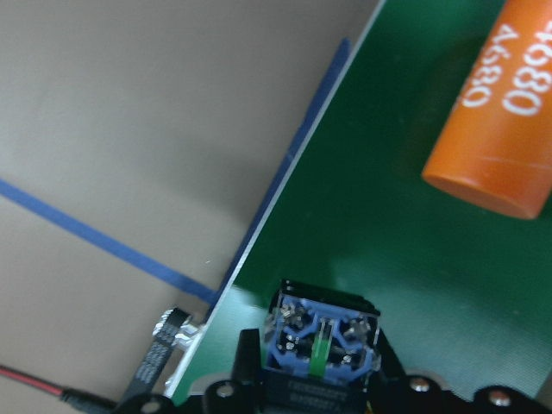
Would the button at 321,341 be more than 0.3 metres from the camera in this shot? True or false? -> False
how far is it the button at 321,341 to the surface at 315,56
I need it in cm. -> 18.4 centimetres
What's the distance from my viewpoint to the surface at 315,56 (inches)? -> 10.0 inches
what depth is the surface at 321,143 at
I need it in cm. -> 18.5 centimetres
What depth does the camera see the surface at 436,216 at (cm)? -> 18.3 centimetres
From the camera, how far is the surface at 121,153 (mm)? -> 266 millimetres
